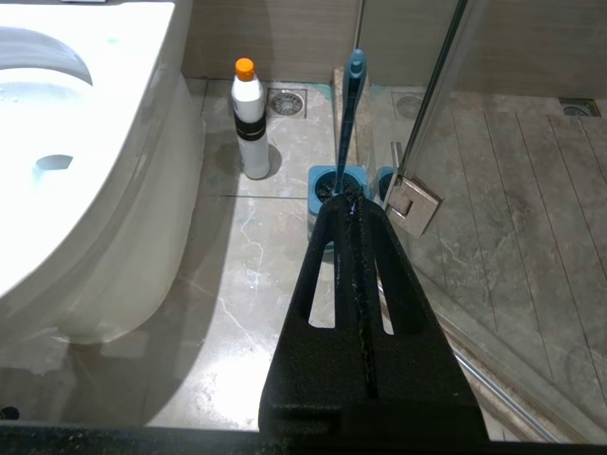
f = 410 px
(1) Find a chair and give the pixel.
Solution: not found
